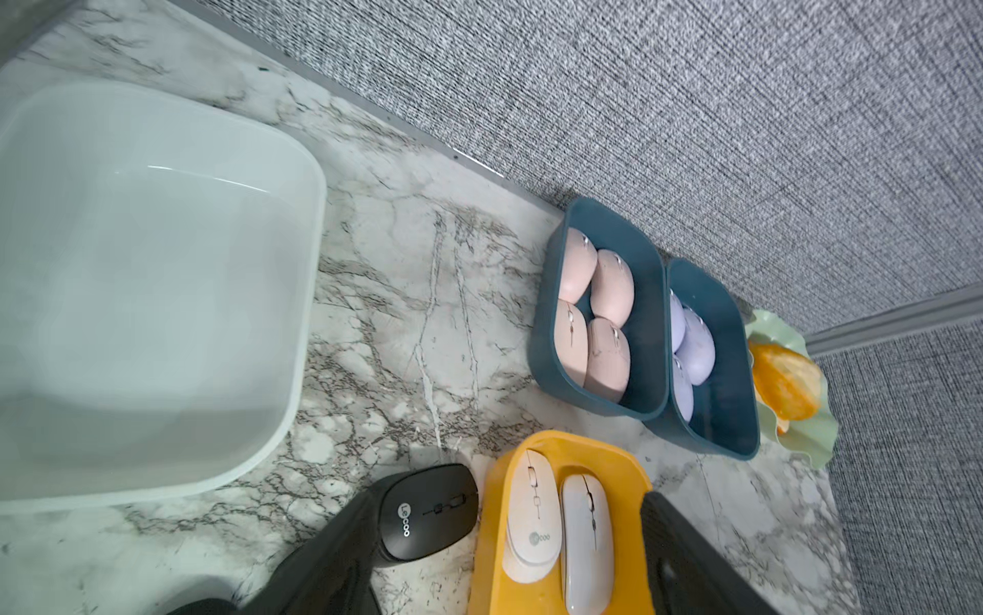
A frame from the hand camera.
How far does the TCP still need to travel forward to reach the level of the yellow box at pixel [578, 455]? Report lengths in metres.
0.179 metres more.
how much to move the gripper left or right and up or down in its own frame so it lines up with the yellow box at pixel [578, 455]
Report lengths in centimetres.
Move the gripper 7.5 centimetres right and 18.0 centimetres down.
